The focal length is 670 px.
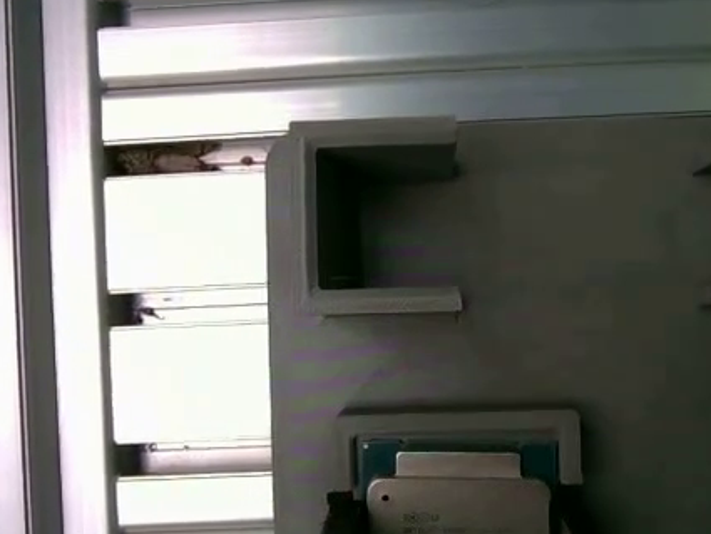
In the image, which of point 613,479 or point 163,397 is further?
point 163,397

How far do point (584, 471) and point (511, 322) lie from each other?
41mm

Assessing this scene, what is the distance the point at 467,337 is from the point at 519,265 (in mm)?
22

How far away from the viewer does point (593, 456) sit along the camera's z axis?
0.518 feet

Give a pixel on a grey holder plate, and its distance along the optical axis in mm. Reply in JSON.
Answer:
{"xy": [644, 335], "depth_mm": 158}

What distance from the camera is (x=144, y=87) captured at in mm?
187

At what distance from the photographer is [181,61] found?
0.603ft

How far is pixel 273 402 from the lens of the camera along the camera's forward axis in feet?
0.55

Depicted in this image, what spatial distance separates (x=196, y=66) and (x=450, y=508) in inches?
5.13

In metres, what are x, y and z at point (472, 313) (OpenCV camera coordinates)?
(0.029, 0.012, 0.163)

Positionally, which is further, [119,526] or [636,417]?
[119,526]

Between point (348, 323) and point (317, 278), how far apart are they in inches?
1.48

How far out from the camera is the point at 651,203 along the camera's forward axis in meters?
0.16

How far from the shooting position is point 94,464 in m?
0.18

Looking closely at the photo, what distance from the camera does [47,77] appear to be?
0.616ft

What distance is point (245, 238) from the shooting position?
179 millimetres

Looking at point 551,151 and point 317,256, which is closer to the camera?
point 317,256

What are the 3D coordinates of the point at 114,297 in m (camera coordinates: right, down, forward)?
(-0.064, 0.008, 0.184)
